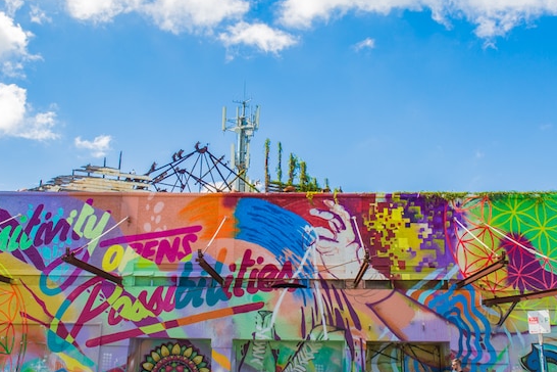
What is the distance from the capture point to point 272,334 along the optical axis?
626 inches

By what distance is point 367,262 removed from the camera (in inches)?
576

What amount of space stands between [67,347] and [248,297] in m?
4.87

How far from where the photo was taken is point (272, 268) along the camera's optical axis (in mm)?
16325

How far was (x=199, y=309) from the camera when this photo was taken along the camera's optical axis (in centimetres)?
1617

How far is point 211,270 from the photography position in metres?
15.4

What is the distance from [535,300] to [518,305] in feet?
1.49

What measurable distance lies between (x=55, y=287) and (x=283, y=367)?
6448 mm

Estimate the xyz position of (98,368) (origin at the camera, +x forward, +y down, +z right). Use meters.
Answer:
(15.94, 4.72, -4.65)

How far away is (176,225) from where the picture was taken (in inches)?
662

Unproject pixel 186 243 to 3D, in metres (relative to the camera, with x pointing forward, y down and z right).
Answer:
(16.64, 1.57, -2.50)

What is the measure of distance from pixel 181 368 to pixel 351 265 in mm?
5256

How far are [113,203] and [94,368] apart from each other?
4.39m

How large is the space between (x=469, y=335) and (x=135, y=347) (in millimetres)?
8765

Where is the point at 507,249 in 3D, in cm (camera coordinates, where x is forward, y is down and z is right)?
(1629, 173, 619)

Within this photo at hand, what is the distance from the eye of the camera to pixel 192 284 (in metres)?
16.4

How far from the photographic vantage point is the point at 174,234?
16.7 metres

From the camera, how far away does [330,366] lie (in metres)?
16.0
